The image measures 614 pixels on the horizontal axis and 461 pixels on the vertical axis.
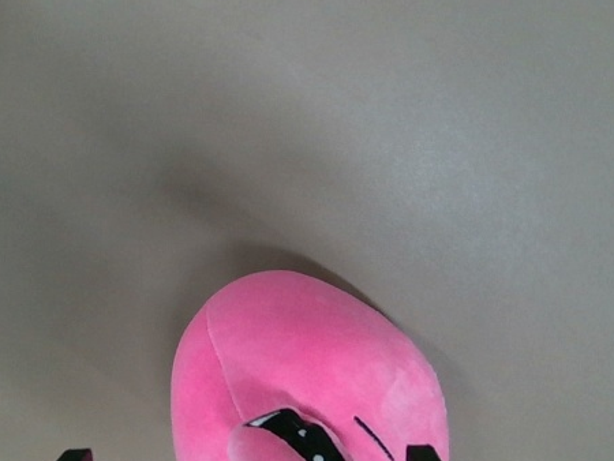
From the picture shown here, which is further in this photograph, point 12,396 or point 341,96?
point 12,396

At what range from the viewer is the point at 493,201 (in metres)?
0.342

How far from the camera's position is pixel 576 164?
33.5cm

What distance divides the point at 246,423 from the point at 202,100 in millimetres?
211

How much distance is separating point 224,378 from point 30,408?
0.746 ft

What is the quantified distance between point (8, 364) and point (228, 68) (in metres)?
0.274

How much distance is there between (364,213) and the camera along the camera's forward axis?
0.349m

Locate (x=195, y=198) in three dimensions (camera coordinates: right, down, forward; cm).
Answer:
(-7.5, -2.1, 35.4)

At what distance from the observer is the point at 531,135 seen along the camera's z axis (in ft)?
1.097

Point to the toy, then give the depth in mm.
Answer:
(283, 371), 248 mm

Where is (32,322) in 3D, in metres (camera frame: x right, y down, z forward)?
(-0.203, 0.068, 0.377)

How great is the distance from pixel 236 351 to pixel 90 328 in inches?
6.62

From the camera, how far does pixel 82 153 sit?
0.353 metres

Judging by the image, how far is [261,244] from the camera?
356 mm

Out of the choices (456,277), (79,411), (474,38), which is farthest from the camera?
(79,411)

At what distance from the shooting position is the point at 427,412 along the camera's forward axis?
0.280m

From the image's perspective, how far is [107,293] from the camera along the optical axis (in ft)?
1.211

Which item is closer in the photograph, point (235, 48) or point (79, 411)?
point (235, 48)
